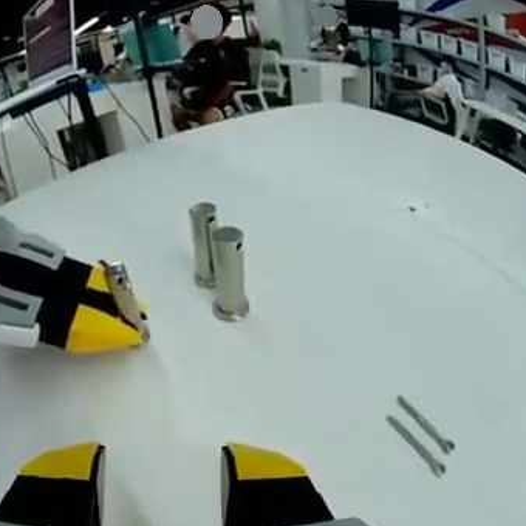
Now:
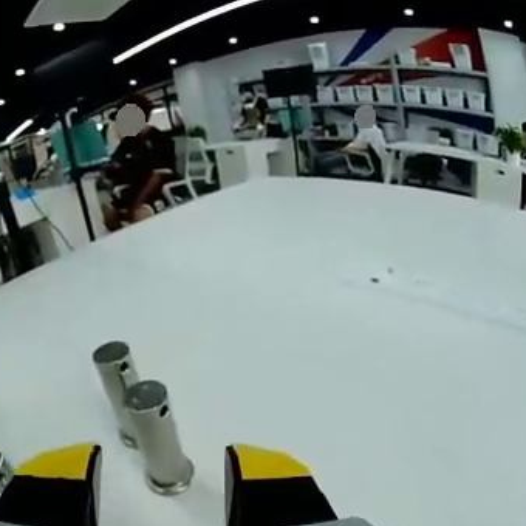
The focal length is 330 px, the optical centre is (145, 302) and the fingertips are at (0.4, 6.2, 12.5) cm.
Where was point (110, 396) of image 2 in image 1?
[195, 241]
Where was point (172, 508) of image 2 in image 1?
[229, 332]
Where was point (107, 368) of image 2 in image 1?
[198, 219]
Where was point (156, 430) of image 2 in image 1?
[229, 263]
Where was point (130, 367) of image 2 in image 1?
[215, 221]
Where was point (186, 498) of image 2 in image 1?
[240, 326]
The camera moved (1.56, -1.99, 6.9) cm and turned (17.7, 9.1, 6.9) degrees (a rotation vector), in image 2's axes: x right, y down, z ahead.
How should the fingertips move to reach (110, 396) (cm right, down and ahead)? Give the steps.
Match in image 1: (195, 241)
Lens distortion: too large to triangulate
Estimated depth ~ 17.1 cm
Right of the camera = (x - centre x) * depth / focal length = (110 - 145) * 17.1 / 330 = -1.8 cm
Down from the camera = (y - centre y) * depth / focal length = (396 - 302) * 17.1 / 330 = 4.9 cm
From the fingertips = (right, down, depth) - fingertips = (-1.8, 4.9, 17.1) - (0.4, 6.2, 12.5) = (-2.2, -1.3, 4.6) cm
Between the fingers? no
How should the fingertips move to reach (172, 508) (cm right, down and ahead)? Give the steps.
Match in image 1: (229, 332)
Lens distortion: too large to triangulate
Estimated depth ~ 14.1 cm
Right of the camera ~ 1.4 cm
Down from the camera ~ 10.2 cm
From the fingertips = (right, down, depth) - fingertips = (1.4, 10.2, 14.1) - (0.4, 6.2, 12.5) = (1.0, 4.0, 1.6) cm
Between the fingers? no
